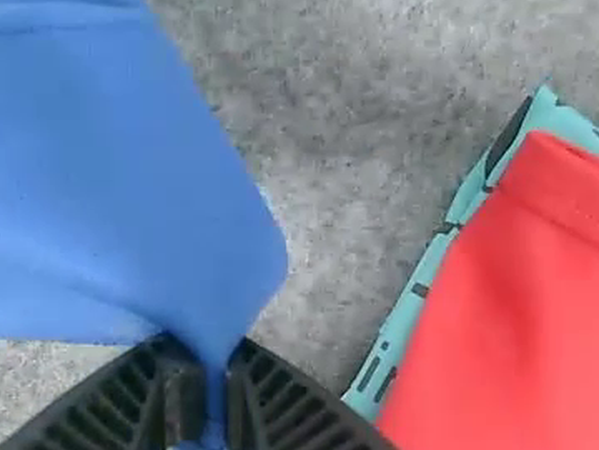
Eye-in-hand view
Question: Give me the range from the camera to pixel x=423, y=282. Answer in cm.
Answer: 23.6 centimetres

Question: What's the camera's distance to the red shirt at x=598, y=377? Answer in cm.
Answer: 21.9 centimetres

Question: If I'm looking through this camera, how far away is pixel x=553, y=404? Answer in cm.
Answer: 21.9 centimetres

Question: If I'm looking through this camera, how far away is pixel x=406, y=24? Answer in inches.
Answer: 9.9 inches

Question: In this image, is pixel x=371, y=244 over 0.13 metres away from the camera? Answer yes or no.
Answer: yes

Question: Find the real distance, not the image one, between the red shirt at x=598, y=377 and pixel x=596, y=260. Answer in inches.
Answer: 1.4 inches

